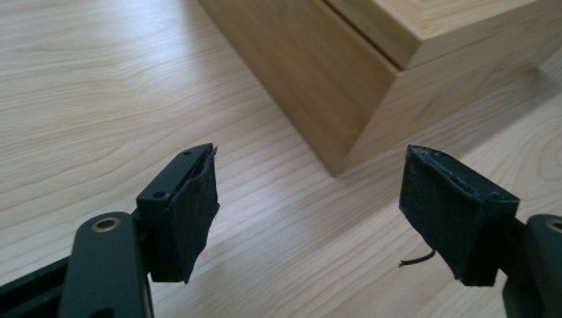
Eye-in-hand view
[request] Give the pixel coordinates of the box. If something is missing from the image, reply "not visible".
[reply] (345, 85)
